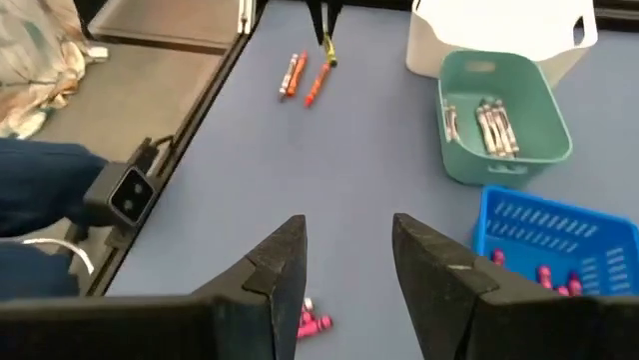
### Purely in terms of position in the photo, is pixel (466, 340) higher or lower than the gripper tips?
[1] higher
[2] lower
2

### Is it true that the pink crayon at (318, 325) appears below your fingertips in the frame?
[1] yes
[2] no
1

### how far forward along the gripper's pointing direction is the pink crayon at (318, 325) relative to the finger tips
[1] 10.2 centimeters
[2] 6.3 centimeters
1

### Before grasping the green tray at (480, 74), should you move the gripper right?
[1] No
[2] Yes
2

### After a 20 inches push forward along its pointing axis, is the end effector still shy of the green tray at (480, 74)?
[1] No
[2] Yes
1

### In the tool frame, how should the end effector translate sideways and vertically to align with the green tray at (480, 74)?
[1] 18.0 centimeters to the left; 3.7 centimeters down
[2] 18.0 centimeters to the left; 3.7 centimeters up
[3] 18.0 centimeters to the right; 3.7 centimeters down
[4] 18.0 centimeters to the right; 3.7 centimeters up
4

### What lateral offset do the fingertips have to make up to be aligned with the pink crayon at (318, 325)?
1.1 centimeters to the left

